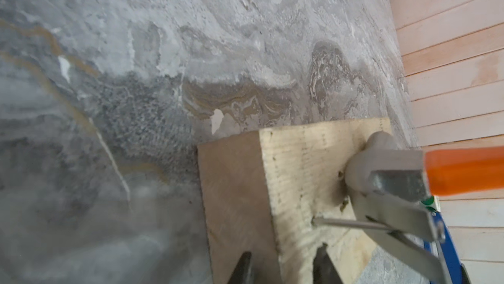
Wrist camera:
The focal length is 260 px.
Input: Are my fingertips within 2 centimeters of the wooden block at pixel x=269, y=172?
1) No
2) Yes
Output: 1
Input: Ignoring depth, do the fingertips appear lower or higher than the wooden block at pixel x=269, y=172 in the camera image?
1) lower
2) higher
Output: 1
